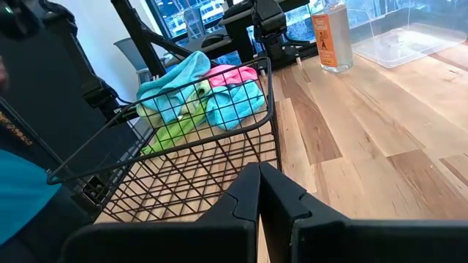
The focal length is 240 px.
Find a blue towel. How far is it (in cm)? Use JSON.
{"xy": [192, 68], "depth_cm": 52.6}
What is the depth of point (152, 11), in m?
3.430
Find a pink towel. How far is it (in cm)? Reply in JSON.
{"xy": [235, 77], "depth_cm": 62.6}
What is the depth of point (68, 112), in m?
2.179
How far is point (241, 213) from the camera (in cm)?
6.1
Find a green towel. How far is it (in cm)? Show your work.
Position in the image: (171, 132)
Edge pixels: (142, 152), (204, 113)
Size in the image = √((204 − 142)² + (152 − 113)²) = 73 px
True size ≈ 16.2 cm
Distance from the camera = focal length × true size / size in the image = 240 × 16.2 / 73 = 53.3 cm
